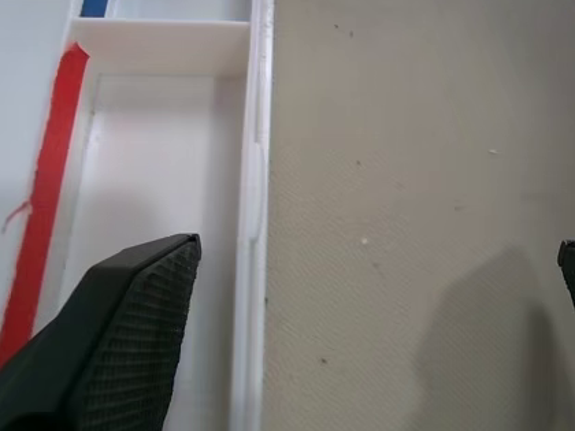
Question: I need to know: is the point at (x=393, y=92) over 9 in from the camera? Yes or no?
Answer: No.

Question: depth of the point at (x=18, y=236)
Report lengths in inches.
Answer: 4.2 in.

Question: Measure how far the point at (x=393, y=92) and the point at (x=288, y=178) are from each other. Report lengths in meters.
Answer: 0.036 m.

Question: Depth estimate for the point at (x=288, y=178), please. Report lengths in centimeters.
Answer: 12.0 cm.

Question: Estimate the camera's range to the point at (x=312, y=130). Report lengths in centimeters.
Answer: 12.6 cm.

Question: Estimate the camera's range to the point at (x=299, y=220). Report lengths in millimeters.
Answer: 116 mm.

